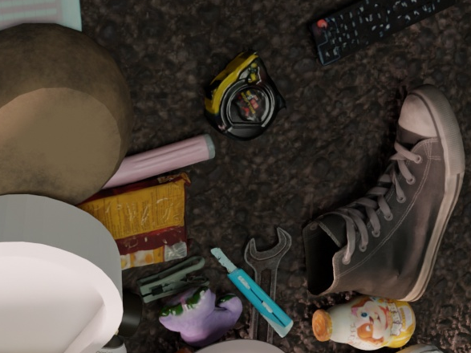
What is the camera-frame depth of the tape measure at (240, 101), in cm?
70.0
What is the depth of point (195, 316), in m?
0.75
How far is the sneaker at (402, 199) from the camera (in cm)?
75.3
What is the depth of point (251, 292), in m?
0.78
